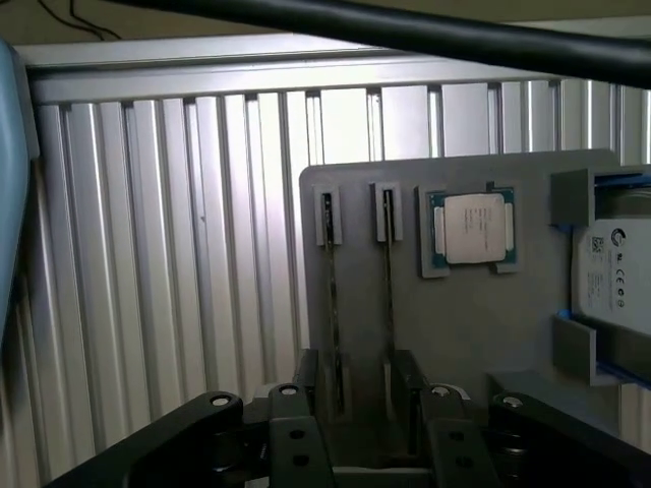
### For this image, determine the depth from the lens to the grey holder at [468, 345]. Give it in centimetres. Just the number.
26.3

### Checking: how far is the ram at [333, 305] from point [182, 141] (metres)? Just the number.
0.144

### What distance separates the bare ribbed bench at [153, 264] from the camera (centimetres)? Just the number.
26.4

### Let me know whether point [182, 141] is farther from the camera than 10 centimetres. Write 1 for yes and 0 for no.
1

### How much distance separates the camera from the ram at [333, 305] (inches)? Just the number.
10.1

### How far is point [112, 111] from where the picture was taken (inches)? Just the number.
10.1

